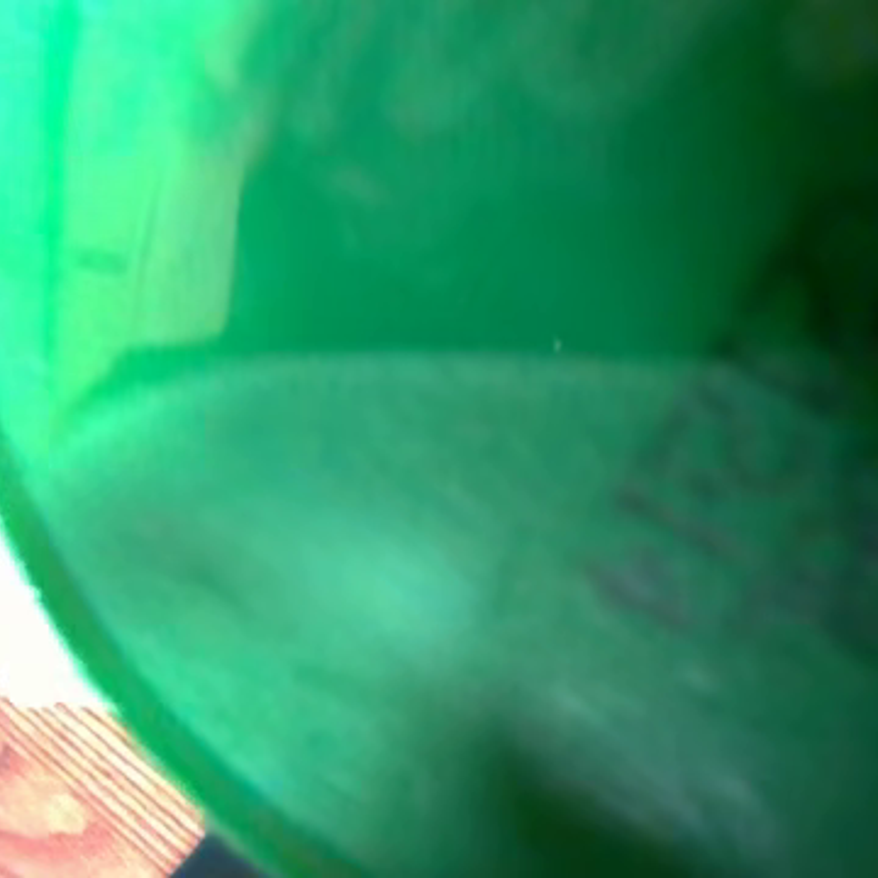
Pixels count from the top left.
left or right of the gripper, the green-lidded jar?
Right

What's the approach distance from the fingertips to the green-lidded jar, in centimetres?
Around 3.5 cm

